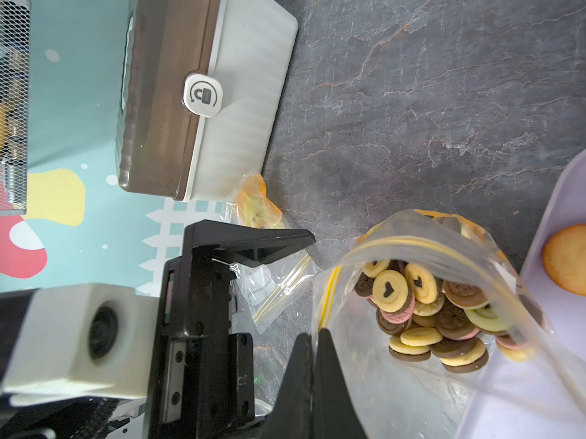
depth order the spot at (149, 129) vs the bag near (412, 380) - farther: the spot at (149, 129)
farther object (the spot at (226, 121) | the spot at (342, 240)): the spot at (226, 121)
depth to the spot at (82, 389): 10.0 cm
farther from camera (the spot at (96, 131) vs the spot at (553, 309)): the spot at (96, 131)
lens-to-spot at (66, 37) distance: 41.4 cm
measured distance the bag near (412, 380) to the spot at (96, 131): 61.5 cm
